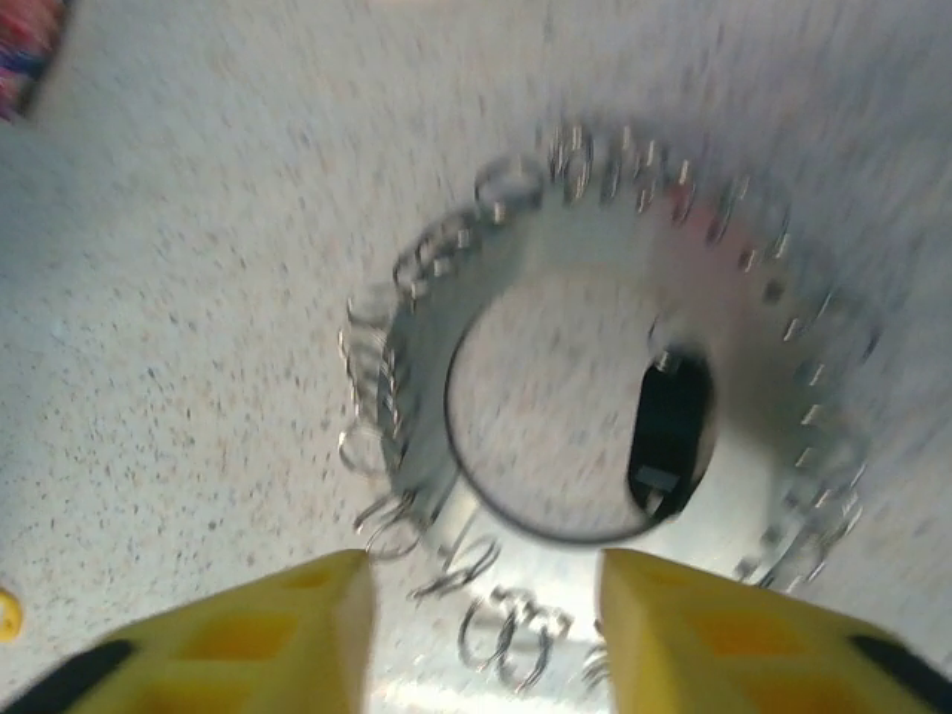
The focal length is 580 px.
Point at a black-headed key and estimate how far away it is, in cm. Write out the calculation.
Pixel: (664, 433)
Opposite edges: (659, 522), (684, 346)
Apparent span = sqrt((684 - 659)^2 + (522 - 346)^2) = 178 px
True span ≈ 5.1 cm
Distance = focal length * true span / apparent span = 580 * 5.1 / 178 = 16.6 cm
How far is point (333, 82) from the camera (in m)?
0.227
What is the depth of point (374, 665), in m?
0.206
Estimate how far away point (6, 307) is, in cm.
30.2
